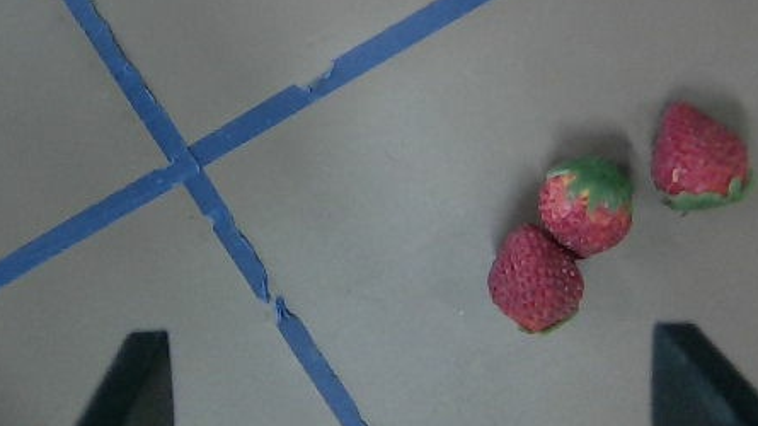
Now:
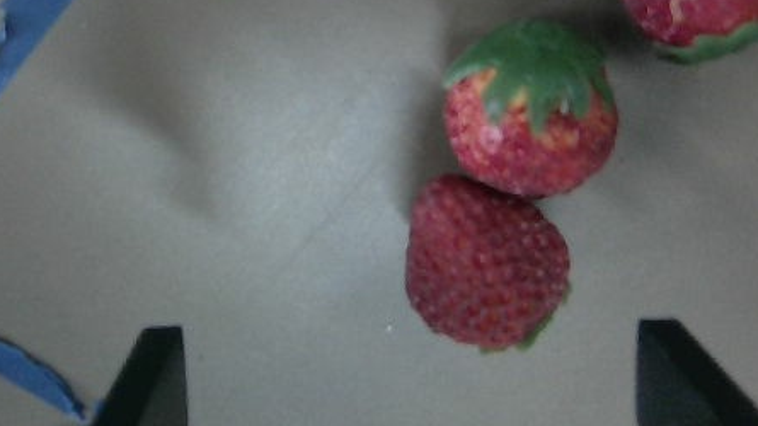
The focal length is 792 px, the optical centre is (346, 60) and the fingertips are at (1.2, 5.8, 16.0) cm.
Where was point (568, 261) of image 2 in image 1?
[581, 292]
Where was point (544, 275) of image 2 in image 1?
[568, 291]
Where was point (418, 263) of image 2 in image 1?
[502, 263]
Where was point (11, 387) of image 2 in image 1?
[235, 270]
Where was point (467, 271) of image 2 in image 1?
[529, 274]
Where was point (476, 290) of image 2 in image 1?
[530, 285]
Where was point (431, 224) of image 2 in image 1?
[517, 243]
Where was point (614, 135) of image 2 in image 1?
[627, 228]
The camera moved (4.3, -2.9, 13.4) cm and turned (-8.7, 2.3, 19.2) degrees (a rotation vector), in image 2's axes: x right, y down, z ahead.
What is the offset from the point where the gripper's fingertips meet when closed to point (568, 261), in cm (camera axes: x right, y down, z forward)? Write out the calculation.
Same point in image 1: (581, 292)
Lens distortion: small
Corrected for the turn = (581, 292) rotated by (8.7, -2.3, -19.2) degrees = (583, 86)
Disparity in y = 86 - 261 = -175 px
Pixels from centre = 86 - 60 = 26 px
Depth = (focal length * move down - pixels from centre * move ahead) / disparity = (792 * (-2.9) - 26 * 13.4) / (-175) = (-2296.8 - 348.4) / (-175) = -2645.2 / (-175) = 15.1 cm
Right of the camera = (x - centre x) * depth / focal length = (568 - 346) * 15.1 / 792 = 4.2 cm
Down from the camera = (y - centre y) * depth / focal length = (261 - 60) * 15.1 / 792 = 3.8 cm
From the fingertips = (right, down, depth) - fingertips = (4.2, 3.8, 15.1) - (1.2, 5.8, 16.0) = (3.0, -2.0, -0.9) cm
Between the fingers? no
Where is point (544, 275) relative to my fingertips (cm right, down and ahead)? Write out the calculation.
Same point in image 1: (568, 291)
Lens distortion: small
Corrected for the turn = (568, 291) rotated by (8.7, -2.3, -19.2) degrees = (571, 89)
Disparity in y = 89 - 275 = -186 px
Pixels from centre = 89 - 60 = 29 px
Depth = (focal length * move down - pixels from centre * move ahead) / disparity = (792 * (-2.9) - 29 * 13.4) / (-186) = (-2296.8 - 388.6) / (-186) = -2685.4 / (-186) = 14.4 cm
Right of the camera = (x - centre x) * depth / focal length = (544 - 346) * 14.4 / 792 = 3.6 cm
Down from the camera = (y - centre y) * depth / focal length = (275 - 60) * 14.4 / 792 = 3.9 cm
From the fingertips = (right, down, depth) - fingertips = (3.6, 3.9, 14.4) - (1.2, 5.8, 16.0) = (2.4, -1.9, -1.6) cm
Between the fingers? no
